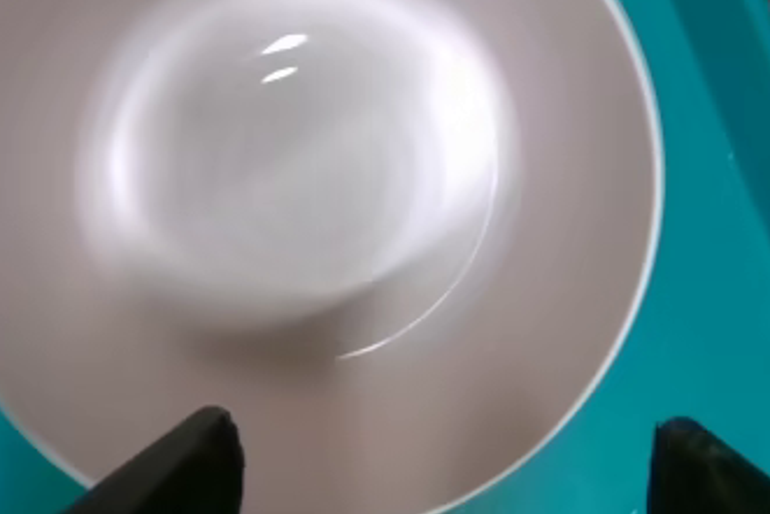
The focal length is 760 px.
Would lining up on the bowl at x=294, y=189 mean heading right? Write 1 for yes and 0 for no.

0

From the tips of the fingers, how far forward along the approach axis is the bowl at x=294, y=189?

3.2 inches from the fingertips.

